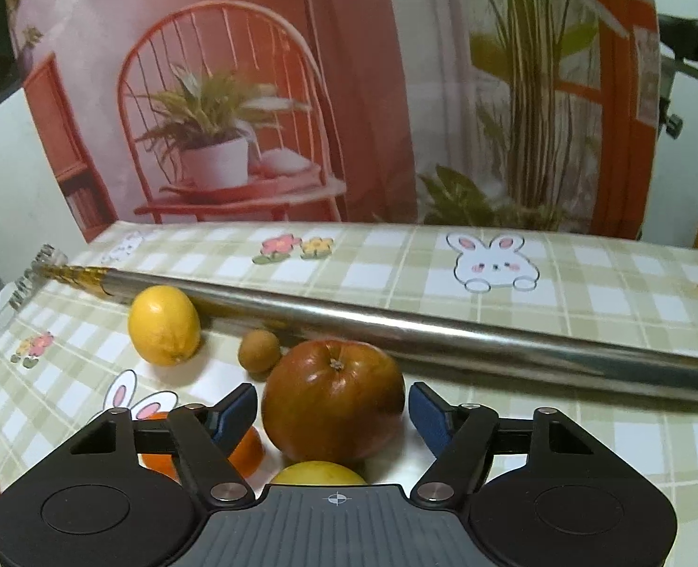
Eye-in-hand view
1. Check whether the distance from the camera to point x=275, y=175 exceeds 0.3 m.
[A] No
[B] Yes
[B]
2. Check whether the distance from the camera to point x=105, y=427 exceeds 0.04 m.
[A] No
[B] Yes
[B]
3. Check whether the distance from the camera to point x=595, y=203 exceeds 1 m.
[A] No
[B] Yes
[A]
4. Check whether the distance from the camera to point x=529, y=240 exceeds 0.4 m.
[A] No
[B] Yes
[A]
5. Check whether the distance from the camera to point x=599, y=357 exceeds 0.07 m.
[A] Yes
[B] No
[A]
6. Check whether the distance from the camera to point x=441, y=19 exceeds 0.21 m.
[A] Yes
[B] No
[A]
